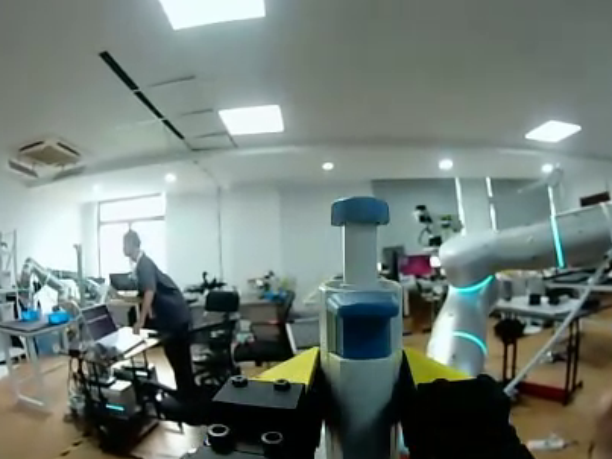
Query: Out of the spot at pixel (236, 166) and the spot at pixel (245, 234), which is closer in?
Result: The spot at pixel (236, 166) sits closer.
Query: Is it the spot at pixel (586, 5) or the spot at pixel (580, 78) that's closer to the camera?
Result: the spot at pixel (586, 5)
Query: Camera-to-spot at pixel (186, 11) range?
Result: Depth: 1.42 metres.
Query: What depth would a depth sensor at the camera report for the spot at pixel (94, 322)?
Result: Its depth is about 1.77 metres.
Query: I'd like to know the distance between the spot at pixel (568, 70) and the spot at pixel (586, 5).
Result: That's roughly 0.95 metres.
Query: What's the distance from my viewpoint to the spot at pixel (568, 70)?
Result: Approximately 1.83 metres.
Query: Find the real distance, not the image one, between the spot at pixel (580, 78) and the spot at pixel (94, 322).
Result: Best guess: 4.37 metres.
